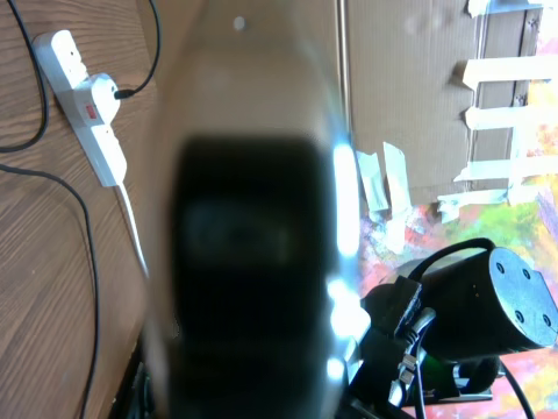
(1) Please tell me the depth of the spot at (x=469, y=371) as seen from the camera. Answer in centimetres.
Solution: 28.3 centimetres
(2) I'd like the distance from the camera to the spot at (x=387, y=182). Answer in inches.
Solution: 40.8 inches
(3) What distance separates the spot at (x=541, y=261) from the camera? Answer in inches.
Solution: 47.0 inches
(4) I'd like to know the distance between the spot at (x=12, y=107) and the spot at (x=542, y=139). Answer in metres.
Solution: 1.154 metres
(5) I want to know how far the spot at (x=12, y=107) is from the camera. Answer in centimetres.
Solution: 34.5 centimetres
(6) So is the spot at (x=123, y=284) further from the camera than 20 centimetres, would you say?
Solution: yes
